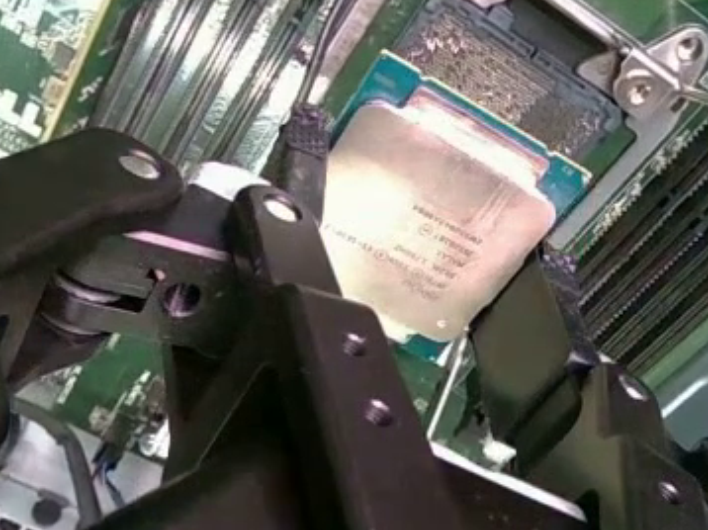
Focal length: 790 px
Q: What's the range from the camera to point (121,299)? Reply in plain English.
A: 103 mm.
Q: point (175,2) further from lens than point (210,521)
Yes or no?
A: yes
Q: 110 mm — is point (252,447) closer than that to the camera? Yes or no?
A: yes
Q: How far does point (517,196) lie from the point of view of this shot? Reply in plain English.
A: 141 mm from the camera.
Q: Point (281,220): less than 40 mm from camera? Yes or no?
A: no
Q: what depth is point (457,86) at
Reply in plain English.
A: Point (457,86) sits about 176 mm away.
